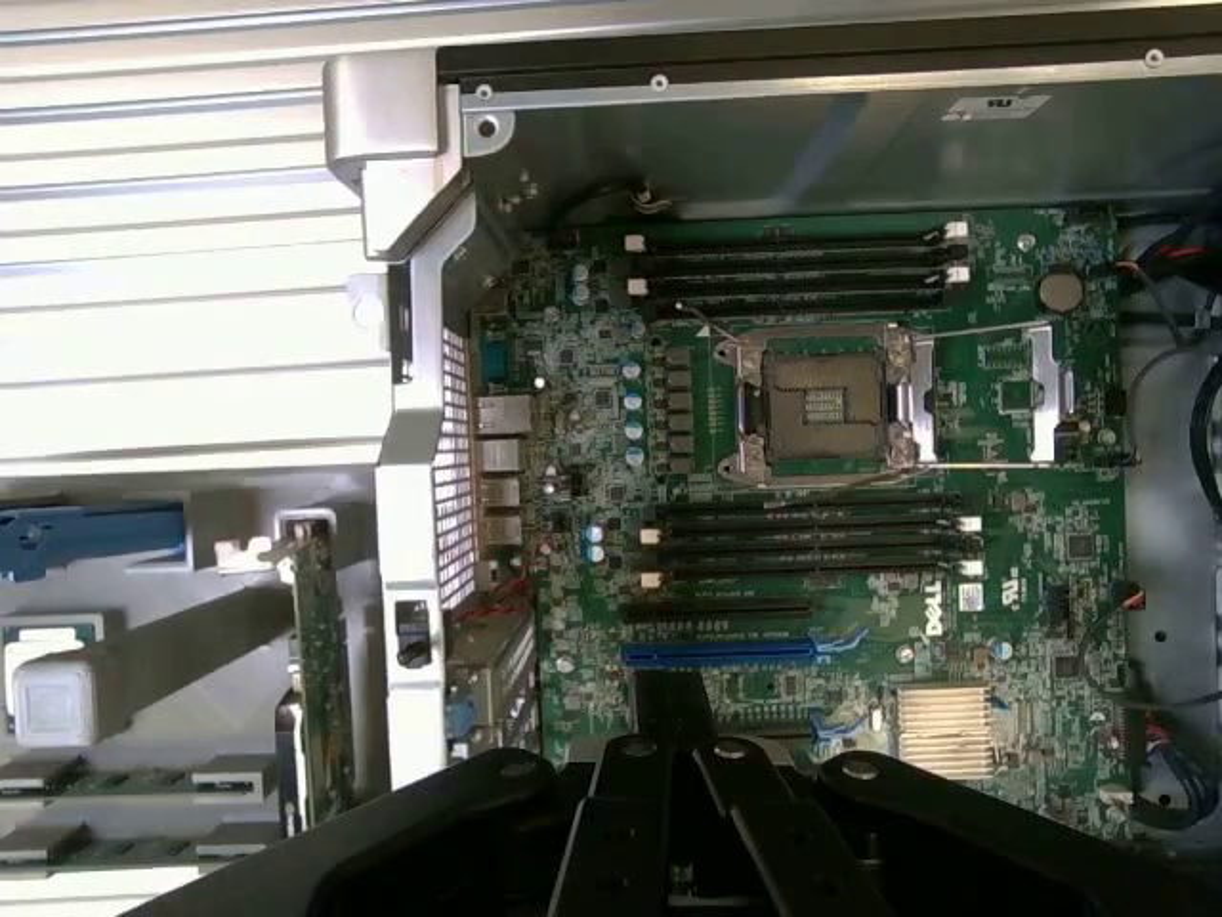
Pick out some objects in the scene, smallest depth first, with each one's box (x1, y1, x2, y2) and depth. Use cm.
blue plastic part: [445, 697, 475, 741], 24.3 cm
white plastic block: [13, 659, 122, 749], 24.9 cm
blue plastic part: [0, 502, 185, 583], 26.4 cm
black cable: [1190, 361, 1222, 522], 34.3 cm
black cable: [1136, 185, 1222, 269], 34.6 cm
black cable: [1117, 311, 1222, 332], 34.9 cm
black cable: [1132, 743, 1218, 831], 35.1 cm
blue plastic part: [479, 340, 510, 386], 35.6 cm
blue plastic part: [621, 629, 869, 669], 35.7 cm
blue plastic part: [811, 711, 869, 743], 35.7 cm
silver heatsink: [897, 682, 995, 779], 35.7 cm
green motherboard: [472, 208, 1128, 837], 35.8 cm

